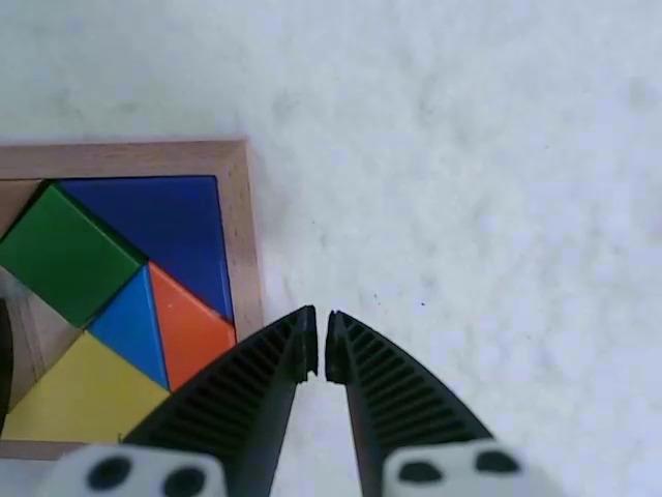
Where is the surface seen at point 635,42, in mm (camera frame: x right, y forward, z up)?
(79, 120, 51)

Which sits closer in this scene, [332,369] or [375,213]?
[332,369]

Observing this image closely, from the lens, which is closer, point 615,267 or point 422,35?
point 422,35

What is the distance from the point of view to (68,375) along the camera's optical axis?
16.8cm

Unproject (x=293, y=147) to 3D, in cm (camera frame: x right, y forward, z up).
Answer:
(-0.9, 13.8, 2.7)

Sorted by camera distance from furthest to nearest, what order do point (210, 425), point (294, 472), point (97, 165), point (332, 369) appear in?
1. point (294, 472)
2. point (97, 165)
3. point (332, 369)
4. point (210, 425)

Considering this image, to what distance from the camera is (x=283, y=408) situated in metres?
0.107

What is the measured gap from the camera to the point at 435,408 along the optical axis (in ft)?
0.296

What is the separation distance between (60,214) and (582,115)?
153mm

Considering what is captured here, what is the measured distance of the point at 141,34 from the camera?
129mm

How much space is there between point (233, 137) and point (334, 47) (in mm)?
38

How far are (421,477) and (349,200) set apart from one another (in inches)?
3.36

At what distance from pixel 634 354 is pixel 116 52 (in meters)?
0.185

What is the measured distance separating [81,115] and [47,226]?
0.036 meters

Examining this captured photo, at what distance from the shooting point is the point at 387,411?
90 mm

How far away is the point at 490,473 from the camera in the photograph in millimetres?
73

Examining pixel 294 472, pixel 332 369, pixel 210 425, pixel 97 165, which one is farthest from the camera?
pixel 294 472

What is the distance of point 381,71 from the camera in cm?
12.8

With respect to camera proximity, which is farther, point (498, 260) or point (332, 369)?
point (498, 260)

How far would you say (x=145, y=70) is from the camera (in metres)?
0.133

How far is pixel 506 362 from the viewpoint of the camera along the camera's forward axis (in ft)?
0.526

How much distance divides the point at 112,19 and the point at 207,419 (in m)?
0.109

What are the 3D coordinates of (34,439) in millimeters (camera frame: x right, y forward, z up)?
(-112, 181, -76)
